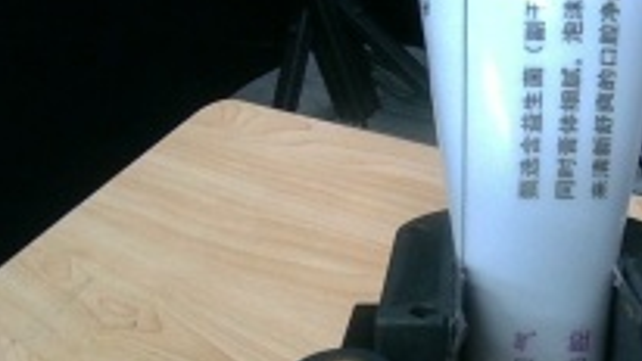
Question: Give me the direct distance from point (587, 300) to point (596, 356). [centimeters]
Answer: Approx. 0.9 centimeters

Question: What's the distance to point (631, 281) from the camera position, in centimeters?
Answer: Approx. 7.8 centimeters

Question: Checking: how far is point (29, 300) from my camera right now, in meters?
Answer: Approx. 0.472 meters

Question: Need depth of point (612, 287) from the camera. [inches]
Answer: Approx. 3.2 inches

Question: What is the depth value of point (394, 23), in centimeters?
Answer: Approx. 151.1 centimeters

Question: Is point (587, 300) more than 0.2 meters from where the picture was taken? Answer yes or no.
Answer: No

